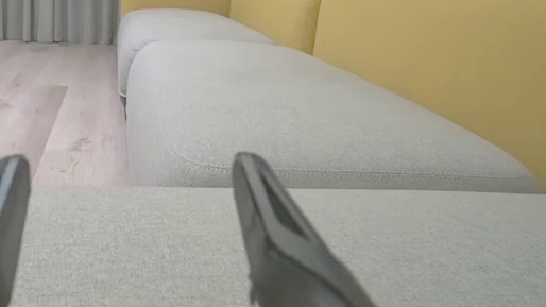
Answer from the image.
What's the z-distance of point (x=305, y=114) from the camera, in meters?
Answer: 0.871 m
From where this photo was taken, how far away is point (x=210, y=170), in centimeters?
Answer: 69.7 cm
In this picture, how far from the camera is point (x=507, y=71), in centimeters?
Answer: 98.7 cm
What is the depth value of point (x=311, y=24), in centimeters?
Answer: 184.0 cm
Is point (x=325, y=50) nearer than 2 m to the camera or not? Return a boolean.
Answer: true
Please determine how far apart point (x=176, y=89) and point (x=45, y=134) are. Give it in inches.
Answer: 34.8 in
